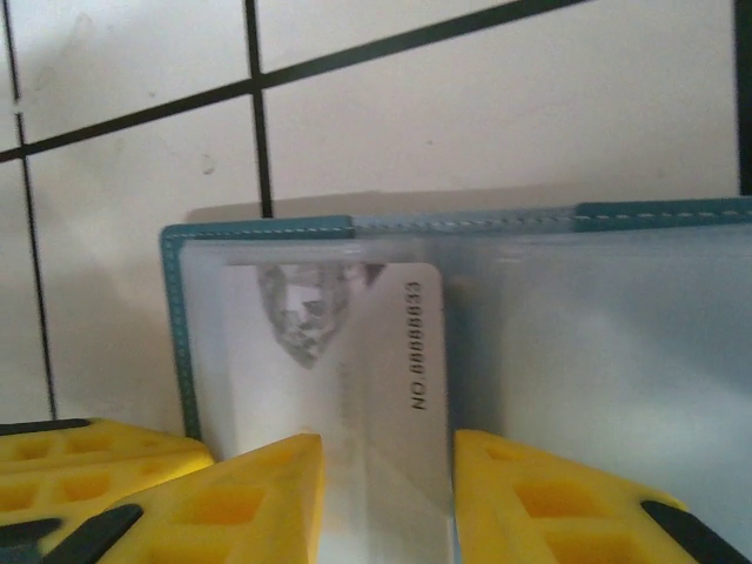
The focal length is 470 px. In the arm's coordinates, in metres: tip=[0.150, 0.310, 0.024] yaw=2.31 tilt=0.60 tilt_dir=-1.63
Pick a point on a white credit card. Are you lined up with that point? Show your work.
White credit card: at (376, 354)
Where the gripper would land if lowered vertically: (392, 452)
Offset right in the image ≈ -0.002 m
Offset up in the image ≈ 0.021 m
Image right, in the arm's axes = (cos(yaw), sin(yaw)) = (cos(2.31), sin(2.31)) = (-0.674, 0.739)
Image up, in the arm's axes = (-sin(yaw), cos(yaw)) = (-0.739, -0.674)
Move = offset right × image right + offset up × image up = -0.002 × (-0.674, 0.739) + 0.021 × (-0.739, -0.674) = (-0.014, -0.016) m
Goal = tip + move = (0.150, 0.310) + (-0.014, -0.016) = (0.136, 0.294) m
Length of the move = √((-0.014)² + (-0.016)²) = 0.021 m
Lined up (within 0.02 m)? 0.021 ≥ 0.02, so no
